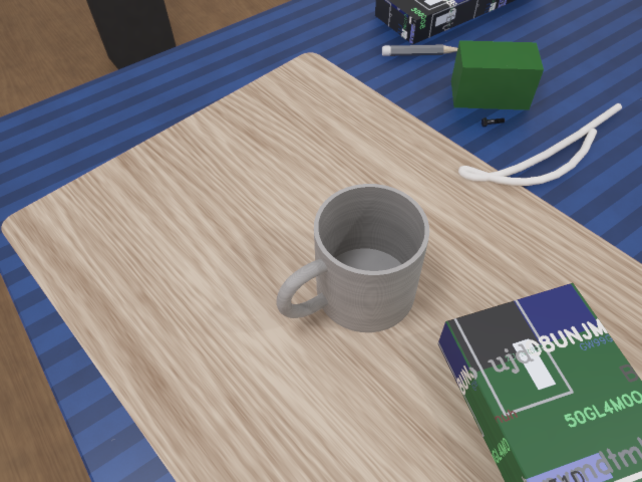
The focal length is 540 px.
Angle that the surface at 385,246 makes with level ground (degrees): 89
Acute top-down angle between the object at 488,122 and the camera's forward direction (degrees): 84
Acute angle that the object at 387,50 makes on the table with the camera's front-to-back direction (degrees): 89
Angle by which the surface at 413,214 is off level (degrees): 89
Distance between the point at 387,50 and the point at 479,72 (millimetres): 121
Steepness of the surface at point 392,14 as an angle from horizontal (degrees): 90
